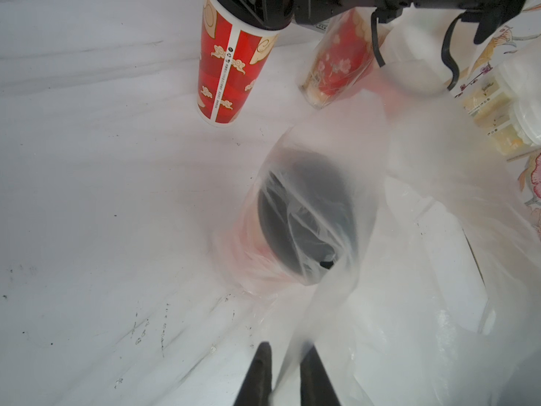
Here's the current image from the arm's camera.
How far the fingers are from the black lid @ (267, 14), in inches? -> 9.0
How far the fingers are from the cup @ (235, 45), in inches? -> 9.5
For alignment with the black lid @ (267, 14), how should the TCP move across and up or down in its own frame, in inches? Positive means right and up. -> -0.6, 5.2
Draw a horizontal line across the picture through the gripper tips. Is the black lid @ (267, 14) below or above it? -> above
